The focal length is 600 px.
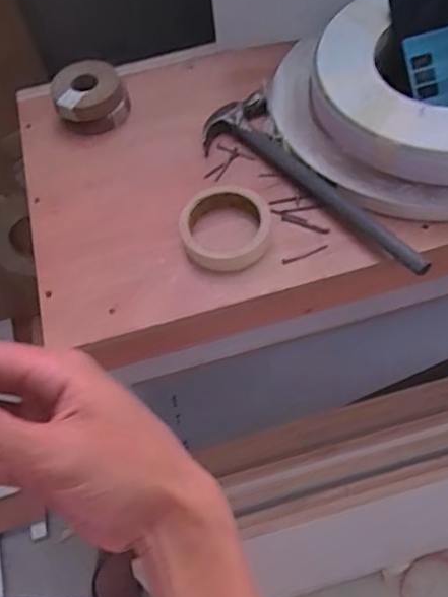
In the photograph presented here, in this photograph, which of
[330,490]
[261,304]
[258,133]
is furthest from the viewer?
[330,490]

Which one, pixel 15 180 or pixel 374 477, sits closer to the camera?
pixel 374 477

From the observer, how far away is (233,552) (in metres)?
0.29

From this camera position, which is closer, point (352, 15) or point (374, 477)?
point (352, 15)

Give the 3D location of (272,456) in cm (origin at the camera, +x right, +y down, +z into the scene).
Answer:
(7.9, 25.7, 97.8)

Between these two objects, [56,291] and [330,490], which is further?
[330,490]

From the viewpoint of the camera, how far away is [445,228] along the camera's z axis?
623 mm

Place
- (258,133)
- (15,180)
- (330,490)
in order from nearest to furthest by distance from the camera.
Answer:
(258,133)
(330,490)
(15,180)

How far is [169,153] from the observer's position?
28.25 inches

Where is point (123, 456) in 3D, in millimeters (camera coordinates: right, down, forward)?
(-47, 73, 277)

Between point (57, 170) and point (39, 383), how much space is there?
48.9 centimetres

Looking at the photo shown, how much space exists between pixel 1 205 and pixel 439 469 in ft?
3.28

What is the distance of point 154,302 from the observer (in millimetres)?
610

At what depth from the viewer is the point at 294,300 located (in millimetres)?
633

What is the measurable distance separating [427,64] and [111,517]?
598mm

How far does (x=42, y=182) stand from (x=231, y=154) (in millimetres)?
229

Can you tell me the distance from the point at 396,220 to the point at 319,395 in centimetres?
63.8

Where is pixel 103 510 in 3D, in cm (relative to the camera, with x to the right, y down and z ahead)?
(-5.5, 9.7, 27.4)

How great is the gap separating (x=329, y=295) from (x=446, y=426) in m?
0.47

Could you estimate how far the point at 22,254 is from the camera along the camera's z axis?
54.63 inches

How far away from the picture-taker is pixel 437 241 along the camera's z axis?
620mm

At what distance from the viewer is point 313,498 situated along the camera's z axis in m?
0.95

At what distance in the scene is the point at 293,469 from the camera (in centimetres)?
97.1
